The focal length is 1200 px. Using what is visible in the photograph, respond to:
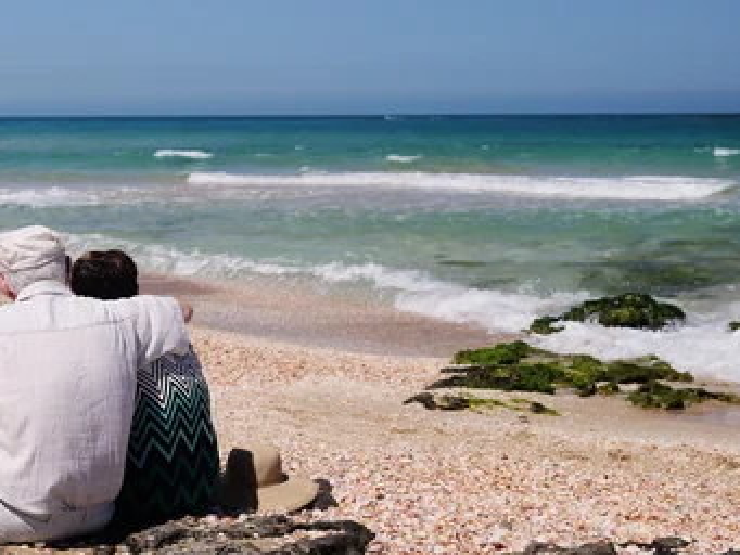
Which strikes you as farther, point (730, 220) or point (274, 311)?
point (730, 220)

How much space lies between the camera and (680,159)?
154 ft

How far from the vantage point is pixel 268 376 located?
1024 cm

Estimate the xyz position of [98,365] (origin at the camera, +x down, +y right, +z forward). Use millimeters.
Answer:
(323, -995, 4389)

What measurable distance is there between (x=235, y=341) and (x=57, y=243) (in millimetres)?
7405

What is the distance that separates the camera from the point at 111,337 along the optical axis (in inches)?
176

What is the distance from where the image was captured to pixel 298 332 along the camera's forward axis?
1321 cm

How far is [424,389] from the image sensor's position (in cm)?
1015

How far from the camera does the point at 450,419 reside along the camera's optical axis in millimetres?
8840

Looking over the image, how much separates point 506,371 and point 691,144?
50.8m

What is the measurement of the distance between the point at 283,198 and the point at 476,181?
845 centimetres

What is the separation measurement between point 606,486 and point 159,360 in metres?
2.85

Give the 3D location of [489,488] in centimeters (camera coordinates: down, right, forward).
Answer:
(108, 61, 612)

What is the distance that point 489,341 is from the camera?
42.2ft

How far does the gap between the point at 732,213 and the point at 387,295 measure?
1310cm

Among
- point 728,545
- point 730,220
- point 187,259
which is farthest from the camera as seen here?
point 730,220

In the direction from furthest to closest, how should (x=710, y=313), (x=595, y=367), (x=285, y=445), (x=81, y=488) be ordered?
(x=710, y=313) → (x=595, y=367) → (x=285, y=445) → (x=81, y=488)

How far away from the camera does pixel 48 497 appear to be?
14.5 feet

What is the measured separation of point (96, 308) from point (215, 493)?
106 centimetres

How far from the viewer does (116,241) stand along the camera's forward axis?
21.2m

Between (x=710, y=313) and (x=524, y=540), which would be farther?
(x=710, y=313)

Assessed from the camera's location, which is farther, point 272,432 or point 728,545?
point 272,432

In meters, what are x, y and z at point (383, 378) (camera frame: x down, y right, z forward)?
(0.88, 0.11, 10.47)
